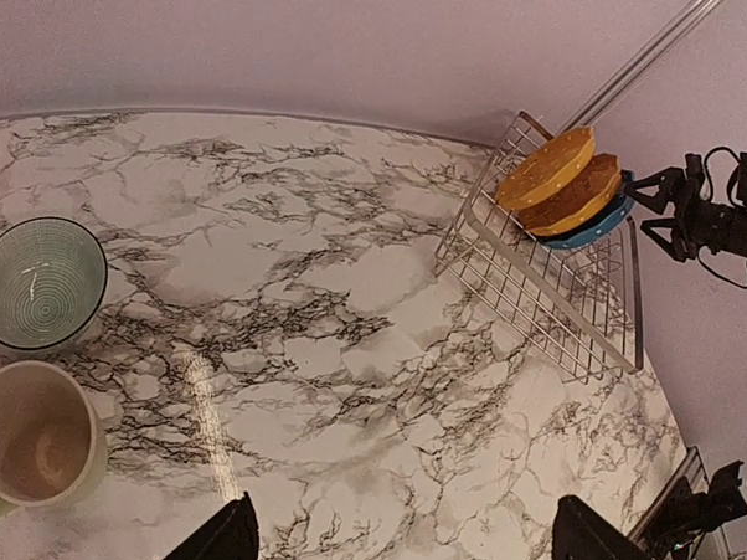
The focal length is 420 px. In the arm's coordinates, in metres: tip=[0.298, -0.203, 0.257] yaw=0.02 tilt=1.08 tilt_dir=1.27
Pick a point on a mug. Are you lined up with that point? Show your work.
Mug: pixel (51, 450)
Spot straight below the gripper: (241, 526)
Gap right in the image ≈ -0.157 m
Gap up in the image ≈ 0.027 m
Image right, in the arm's axes = (cos(yaw), sin(yaw)) = (cos(0.02), sin(0.02)) = (1.000, 0.020)
Image up, in the arm's axes = (-sin(yaw), cos(yaw)) = (-0.020, 1.000)
Move = gap right · image right + gap up · image up = -0.157 · (1.000, 0.020) + 0.027 · (-0.020, 1.000) = (-0.158, 0.024) m
New position = tip + move = (0.298, -0.203) + (-0.158, 0.024) = (0.140, -0.179) m
Distance to move = √((-0.158)² + 0.024²) = 0.160 m
Lined up (within 0.02 m)? 0.160 ≥ 0.02, so no
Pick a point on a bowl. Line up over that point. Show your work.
Bowl: pixel (51, 266)
Spot straight below the gripper: (241, 526)
Gap right in the image ≈ -0.211 m
Gap up in the image ≈ 0.177 m
Image right, in the arm's axes = (cos(yaw), sin(yaw)) = (cos(0.02), sin(0.02)) = (1.000, 0.020)
Image up, in the arm's axes = (-sin(yaw), cos(yaw)) = (-0.020, 1.000)
Move = gap right · image right + gap up · image up = -0.211 · (1.000, 0.020) + 0.177 · (-0.020, 1.000) = (-0.215, 0.173) m
New position = tip + move = (0.298, -0.203) + (-0.215, 0.173) = (0.083, -0.030) m
Distance to move = √((-0.215)² + 0.173²) = 0.276 m
Already lined up (within 0.02 m)? 0.276 ≥ 0.02, so no
